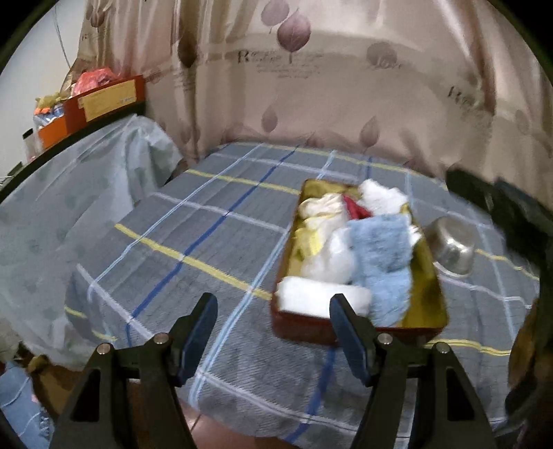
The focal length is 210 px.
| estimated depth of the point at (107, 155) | 55 cm. |
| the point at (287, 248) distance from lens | 22 cm. |
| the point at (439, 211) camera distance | 36 cm. |
